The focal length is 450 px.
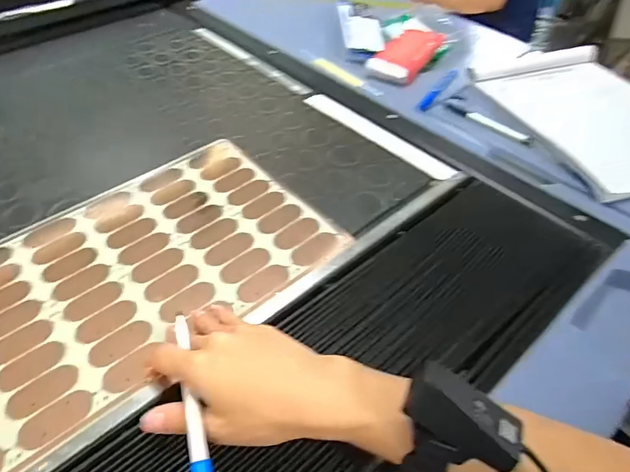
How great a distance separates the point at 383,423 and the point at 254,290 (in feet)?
0.667

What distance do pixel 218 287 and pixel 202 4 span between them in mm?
759

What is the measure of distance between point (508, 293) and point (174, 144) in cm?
47.2

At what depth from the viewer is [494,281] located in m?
0.446

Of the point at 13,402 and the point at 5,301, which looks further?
the point at 5,301

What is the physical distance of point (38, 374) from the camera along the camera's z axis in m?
0.380

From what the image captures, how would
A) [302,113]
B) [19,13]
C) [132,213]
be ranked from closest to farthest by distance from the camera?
[132,213] < [302,113] < [19,13]

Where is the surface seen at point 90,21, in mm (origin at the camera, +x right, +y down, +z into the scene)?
(-453, -434, 899)

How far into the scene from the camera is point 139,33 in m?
0.859

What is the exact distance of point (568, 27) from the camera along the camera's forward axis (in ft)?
7.232

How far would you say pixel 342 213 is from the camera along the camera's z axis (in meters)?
0.526

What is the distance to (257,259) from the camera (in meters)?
0.472

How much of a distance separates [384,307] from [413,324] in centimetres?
3.2

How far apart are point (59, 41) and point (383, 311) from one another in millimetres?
820

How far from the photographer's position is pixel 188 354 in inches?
12.64

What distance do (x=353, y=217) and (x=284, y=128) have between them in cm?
20.4

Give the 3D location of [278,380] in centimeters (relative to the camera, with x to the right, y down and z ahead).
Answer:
(-2.5, 10.0, 30.9)

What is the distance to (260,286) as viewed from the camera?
0.450 metres

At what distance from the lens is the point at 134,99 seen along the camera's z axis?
69.8 centimetres

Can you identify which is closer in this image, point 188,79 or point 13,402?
point 13,402

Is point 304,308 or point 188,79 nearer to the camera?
point 304,308

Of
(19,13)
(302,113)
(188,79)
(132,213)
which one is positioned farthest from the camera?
(19,13)

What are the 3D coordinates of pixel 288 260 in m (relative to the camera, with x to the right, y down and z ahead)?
(-0.027, 0.026, 0.470)
